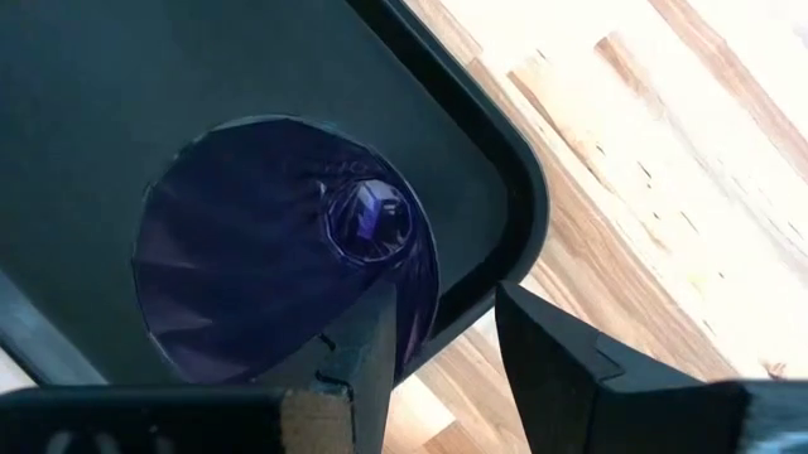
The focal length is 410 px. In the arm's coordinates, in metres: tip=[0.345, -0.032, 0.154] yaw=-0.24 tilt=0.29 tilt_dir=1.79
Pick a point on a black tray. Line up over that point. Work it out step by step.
Black tray: at (128, 73)
Where the gripper would land: (461, 232)
Gap right in the image ≈ -0.225 m
Gap up in the image ≈ 0.106 m
Image right, in the arm's axes = (cos(yaw), sin(yaw)) = (cos(-0.24), sin(-0.24)) = (0.971, -0.238)
Image up, in the arm's axes = (-sin(yaw), cos(yaw)) = (0.238, 0.971)
Move = gap right × image right + gap up × image up = -0.225 × (0.971, -0.238) + 0.106 × (0.238, 0.971) = (-0.193, 0.156) m
Goal = tip + move = (0.345, -0.032) + (-0.193, 0.156) = (0.152, 0.124) m
Length of the move = √((-0.193)² + 0.156²) = 0.248 m
Lined up already (within 0.02 m)? 0.248 ≥ 0.02, so no
